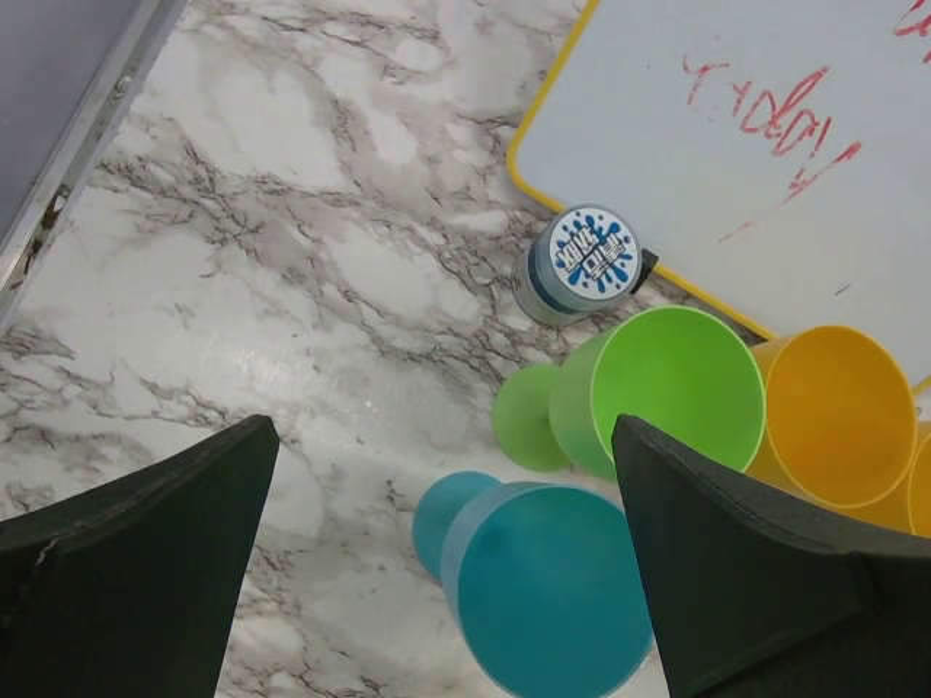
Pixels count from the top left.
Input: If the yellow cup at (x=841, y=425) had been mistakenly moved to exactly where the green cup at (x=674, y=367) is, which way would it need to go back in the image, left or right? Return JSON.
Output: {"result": "right"}
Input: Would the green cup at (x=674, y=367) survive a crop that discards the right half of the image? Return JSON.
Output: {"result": "no"}
